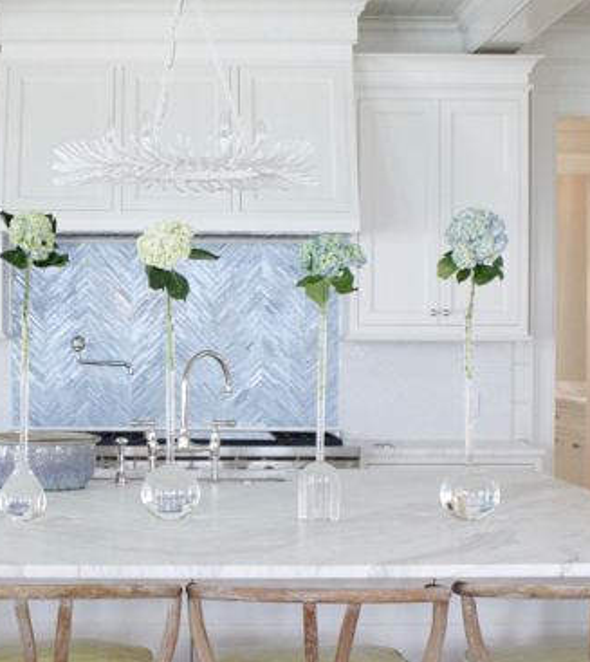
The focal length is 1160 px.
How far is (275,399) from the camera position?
5.21 metres

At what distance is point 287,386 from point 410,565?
298cm

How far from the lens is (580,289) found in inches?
329

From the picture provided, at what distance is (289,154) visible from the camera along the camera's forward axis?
322cm

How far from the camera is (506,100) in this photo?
197 inches

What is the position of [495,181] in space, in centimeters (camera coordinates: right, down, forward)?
(83, -62, 499)

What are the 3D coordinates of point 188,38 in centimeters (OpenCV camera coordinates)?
(-44, -119, 477)

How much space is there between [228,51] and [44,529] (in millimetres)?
2763

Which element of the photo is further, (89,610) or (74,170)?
(74,170)

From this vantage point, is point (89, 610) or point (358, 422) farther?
point (358, 422)

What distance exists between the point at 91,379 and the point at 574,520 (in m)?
2.81

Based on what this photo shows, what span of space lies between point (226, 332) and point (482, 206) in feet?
4.05

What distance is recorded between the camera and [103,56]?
187 inches

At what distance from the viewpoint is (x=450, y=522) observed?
2.76 m

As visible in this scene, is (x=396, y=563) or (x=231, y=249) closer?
(x=396, y=563)

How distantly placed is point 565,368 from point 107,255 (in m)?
4.21

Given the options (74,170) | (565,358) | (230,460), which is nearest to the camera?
(74,170)

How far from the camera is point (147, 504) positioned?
2694 mm

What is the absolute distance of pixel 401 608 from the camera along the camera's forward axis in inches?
104

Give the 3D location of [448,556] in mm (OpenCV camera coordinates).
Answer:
(306, 453, 2335)

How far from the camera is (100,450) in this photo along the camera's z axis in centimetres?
467

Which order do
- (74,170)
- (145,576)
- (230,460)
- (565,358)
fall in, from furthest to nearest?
(565,358), (230,460), (74,170), (145,576)

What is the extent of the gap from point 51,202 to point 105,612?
2.44 meters
